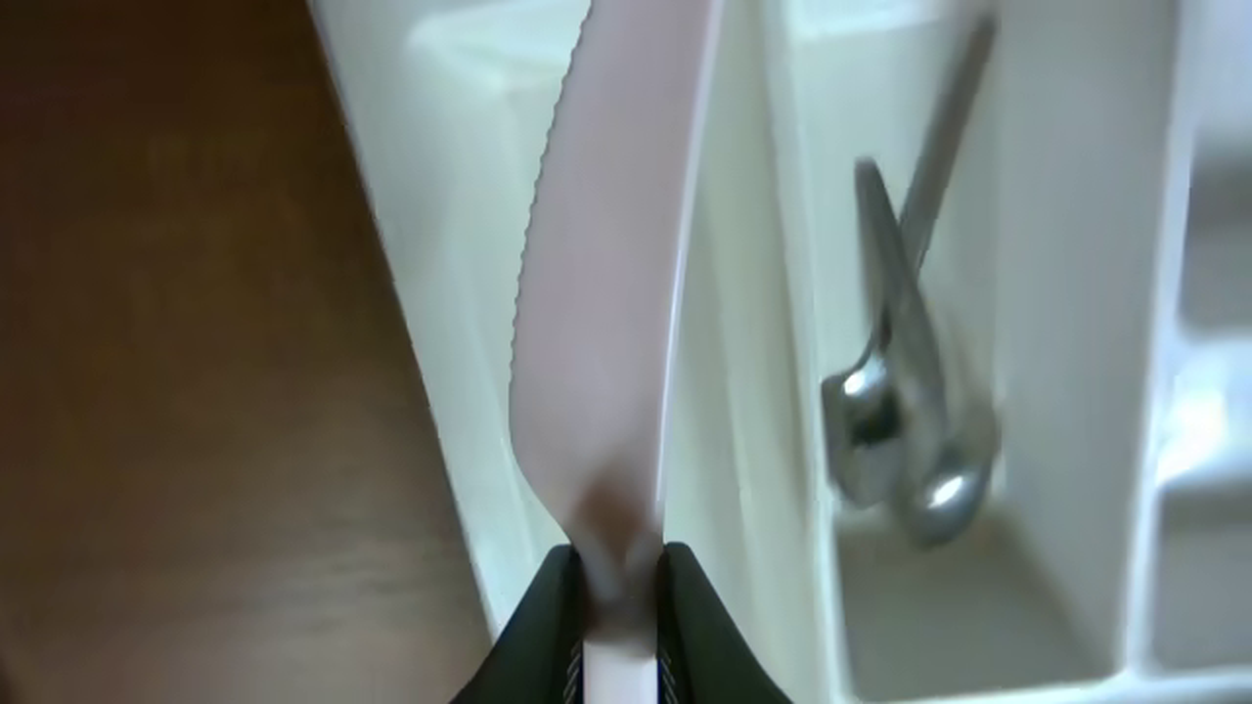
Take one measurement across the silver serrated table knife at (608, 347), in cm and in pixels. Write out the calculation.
True size ≈ 2.0 cm
Edge pixels: (515, 338), (671, 353)
Apparent size = √((671 - 515)² + (353 - 338)²) = 157 px
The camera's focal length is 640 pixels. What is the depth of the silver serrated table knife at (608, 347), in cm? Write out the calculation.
Depth = focal length × true size / apparent size = 640 × 2.0 / 157 = 8.2 cm
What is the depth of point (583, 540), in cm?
9.3
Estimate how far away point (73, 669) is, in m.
0.25
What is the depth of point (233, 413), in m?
0.21
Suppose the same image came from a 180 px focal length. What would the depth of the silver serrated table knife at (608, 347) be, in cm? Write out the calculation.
Depth = focal length × true size / apparent size = 180 × 2.0 / 157 = 2.3 cm
